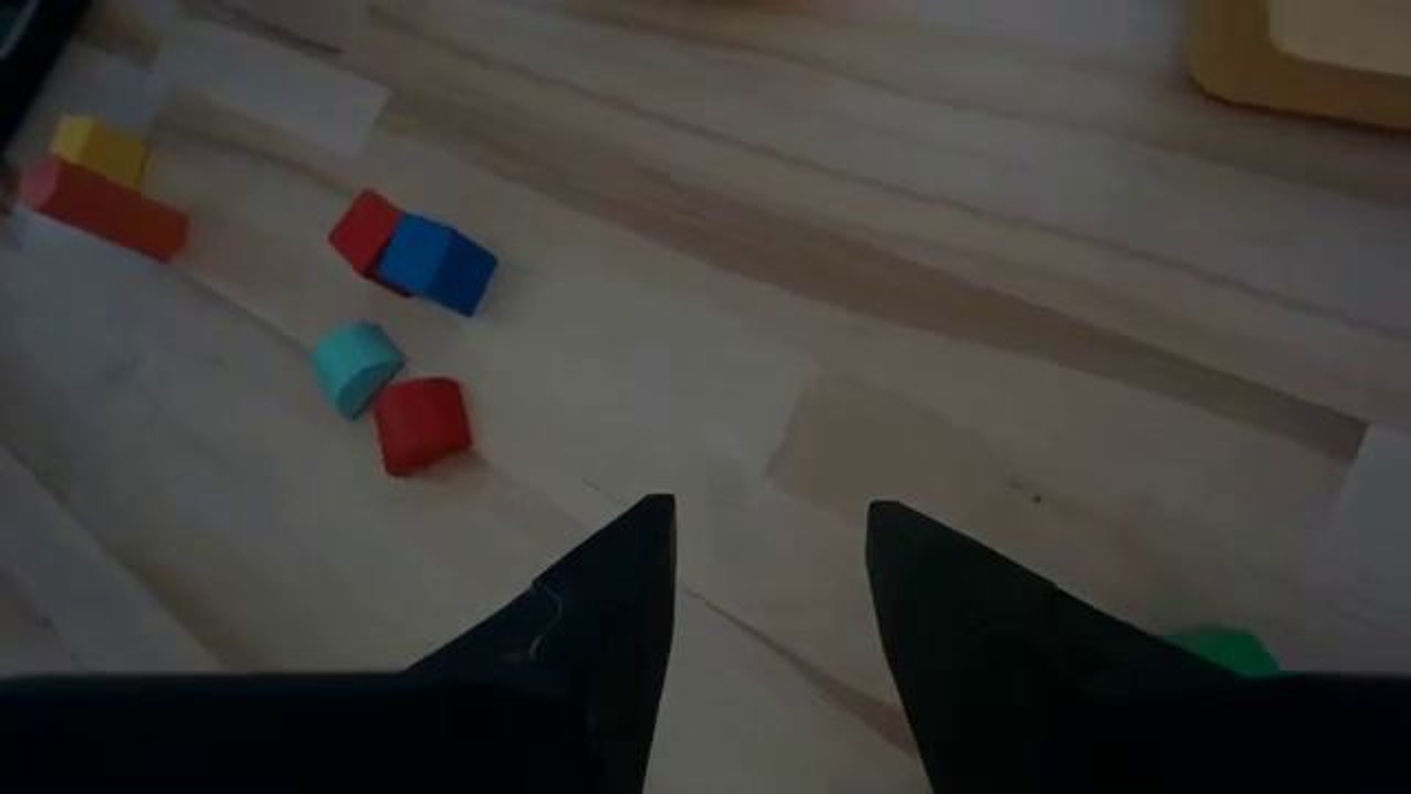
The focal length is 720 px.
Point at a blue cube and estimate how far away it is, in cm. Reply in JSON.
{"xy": [437, 265], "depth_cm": 29.1}
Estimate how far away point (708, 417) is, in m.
0.268
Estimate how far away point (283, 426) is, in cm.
34.0
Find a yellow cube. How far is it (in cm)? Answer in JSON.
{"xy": [95, 144], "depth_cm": 40.7}
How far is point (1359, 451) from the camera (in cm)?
20.0
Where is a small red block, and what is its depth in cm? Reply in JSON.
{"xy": [364, 230], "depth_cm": 30.8}
